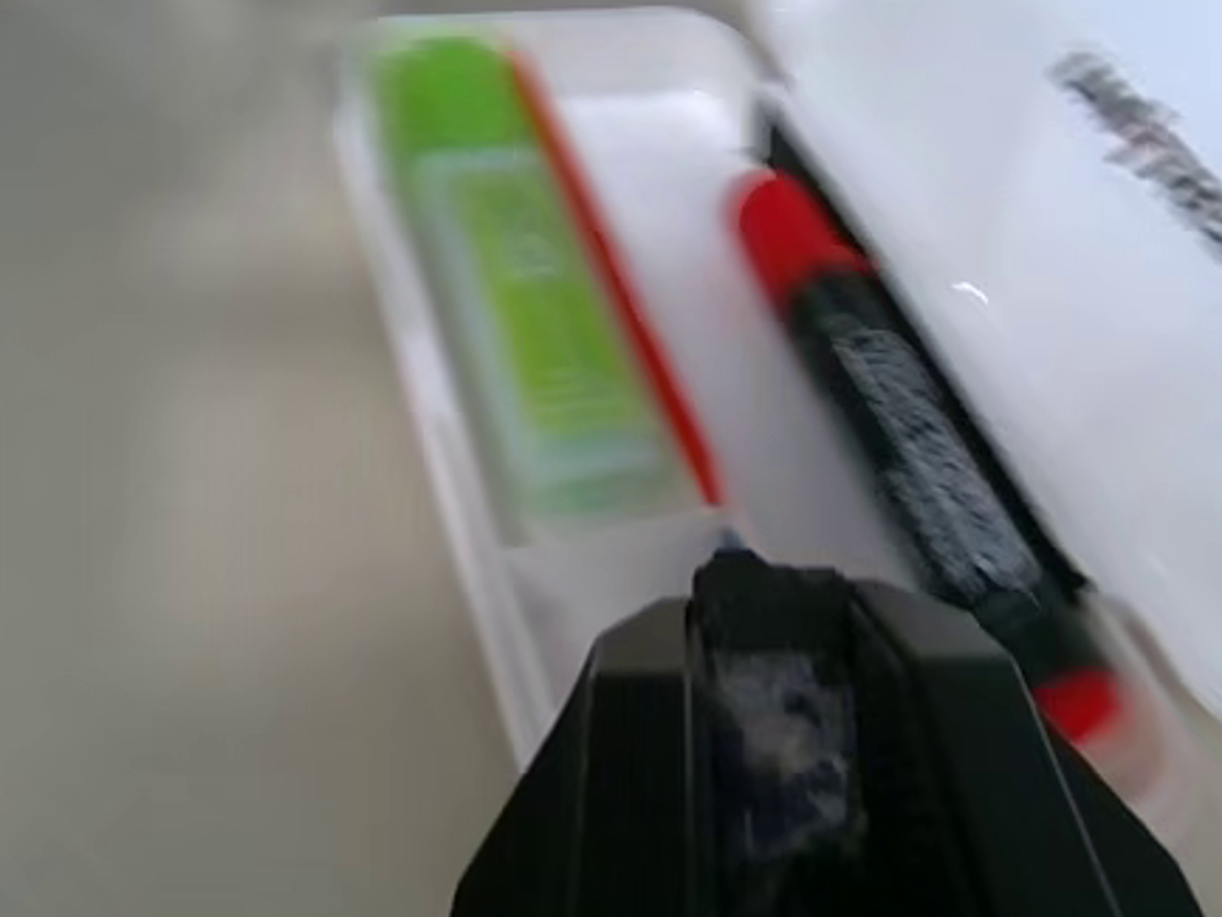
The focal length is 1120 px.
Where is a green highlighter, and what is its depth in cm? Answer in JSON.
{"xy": [565, 413], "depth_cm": 16.9}
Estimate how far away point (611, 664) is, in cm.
7.7
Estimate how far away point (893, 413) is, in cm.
17.6
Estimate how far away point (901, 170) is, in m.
0.208
